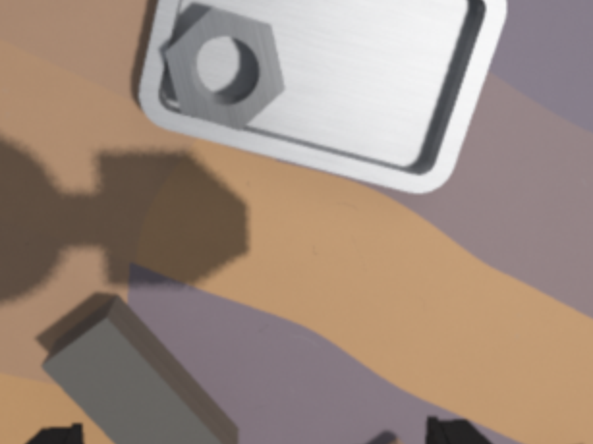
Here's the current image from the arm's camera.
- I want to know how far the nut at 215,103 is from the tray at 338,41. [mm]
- 45 mm.
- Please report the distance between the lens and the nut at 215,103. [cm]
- 21.2 cm.
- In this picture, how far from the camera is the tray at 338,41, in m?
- 0.224 m.
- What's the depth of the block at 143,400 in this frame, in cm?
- 24.7 cm.
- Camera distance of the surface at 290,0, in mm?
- 219 mm.
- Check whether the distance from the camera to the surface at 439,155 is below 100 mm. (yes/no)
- No.
